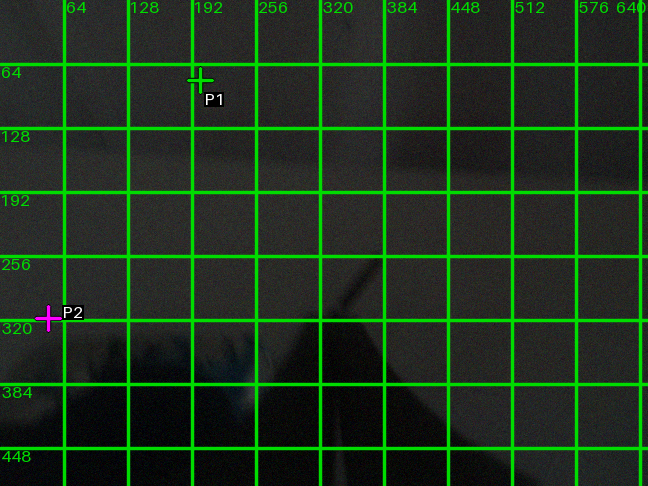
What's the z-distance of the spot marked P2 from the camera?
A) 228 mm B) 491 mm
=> B
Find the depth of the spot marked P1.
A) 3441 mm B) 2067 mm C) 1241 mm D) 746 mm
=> D
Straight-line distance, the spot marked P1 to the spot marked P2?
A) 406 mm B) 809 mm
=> A
